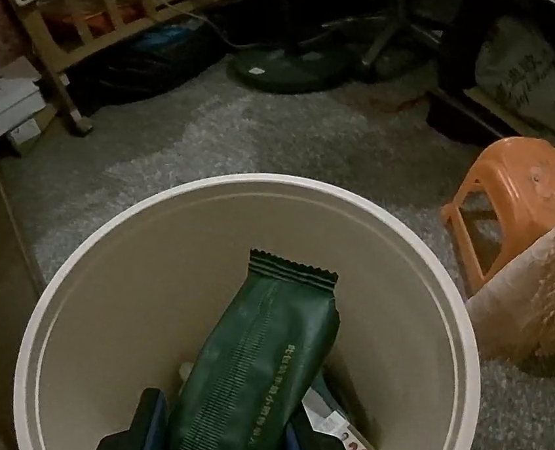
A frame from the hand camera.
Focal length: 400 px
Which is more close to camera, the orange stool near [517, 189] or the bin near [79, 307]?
The bin.
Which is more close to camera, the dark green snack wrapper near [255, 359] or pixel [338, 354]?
The dark green snack wrapper near [255, 359].
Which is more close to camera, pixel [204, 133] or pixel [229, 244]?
Pixel [229, 244].
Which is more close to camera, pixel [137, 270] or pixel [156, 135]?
Pixel [137, 270].
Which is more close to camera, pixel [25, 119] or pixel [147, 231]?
Pixel [147, 231].
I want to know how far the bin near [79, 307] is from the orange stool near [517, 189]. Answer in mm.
559 mm.
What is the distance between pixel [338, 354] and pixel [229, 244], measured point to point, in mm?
171 mm.
